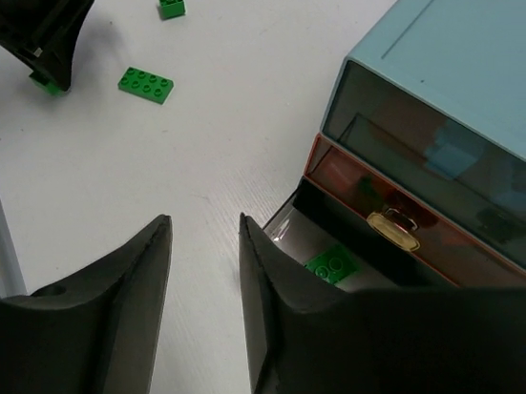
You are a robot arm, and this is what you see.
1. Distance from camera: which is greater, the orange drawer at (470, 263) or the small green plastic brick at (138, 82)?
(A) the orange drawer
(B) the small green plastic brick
(B) the small green plastic brick
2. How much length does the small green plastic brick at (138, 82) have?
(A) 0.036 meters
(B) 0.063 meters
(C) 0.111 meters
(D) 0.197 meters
(B) 0.063 meters
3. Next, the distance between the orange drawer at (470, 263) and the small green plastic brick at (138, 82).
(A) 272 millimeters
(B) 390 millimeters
(B) 390 millimeters
